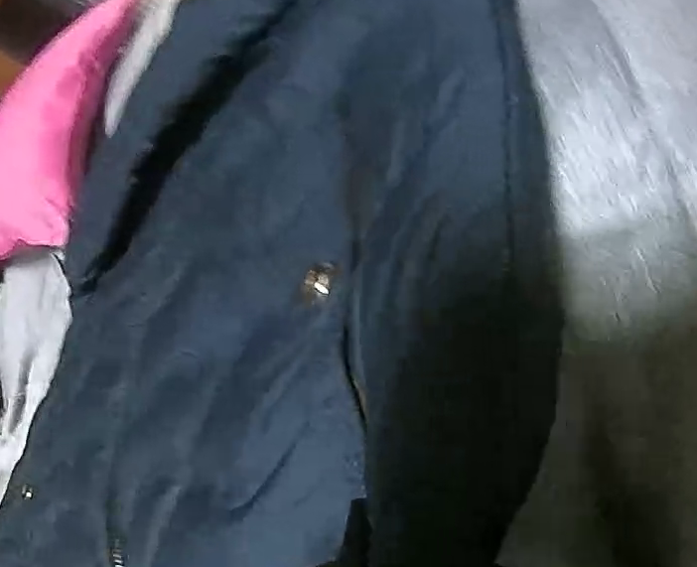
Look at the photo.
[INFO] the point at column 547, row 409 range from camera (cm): 12.7
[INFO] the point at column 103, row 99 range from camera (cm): 78.0
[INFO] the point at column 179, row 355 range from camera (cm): 24.1
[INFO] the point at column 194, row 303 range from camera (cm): 24.8
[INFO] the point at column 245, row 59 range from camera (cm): 33.7
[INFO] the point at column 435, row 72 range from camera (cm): 18.2
